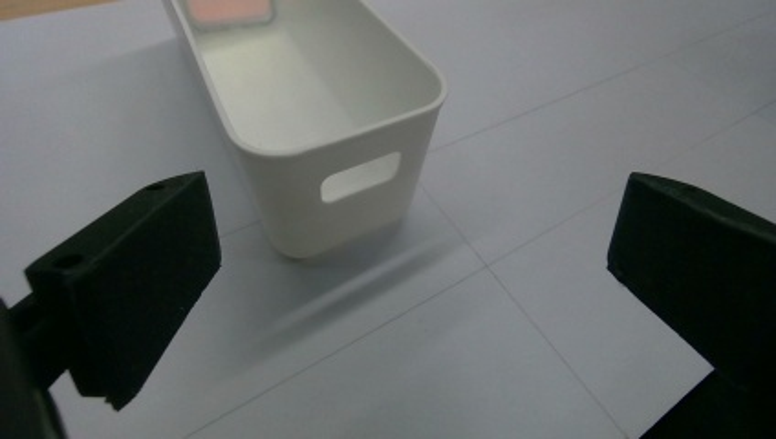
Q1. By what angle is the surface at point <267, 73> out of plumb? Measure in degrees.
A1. around 88 degrees

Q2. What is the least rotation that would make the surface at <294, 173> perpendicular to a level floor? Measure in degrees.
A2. around 5 degrees

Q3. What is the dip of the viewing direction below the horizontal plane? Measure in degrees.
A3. around 55 degrees

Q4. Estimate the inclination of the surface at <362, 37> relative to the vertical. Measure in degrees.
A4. around 0 degrees

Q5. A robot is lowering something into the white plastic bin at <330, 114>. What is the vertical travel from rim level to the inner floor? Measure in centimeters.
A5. around 9.2 centimeters

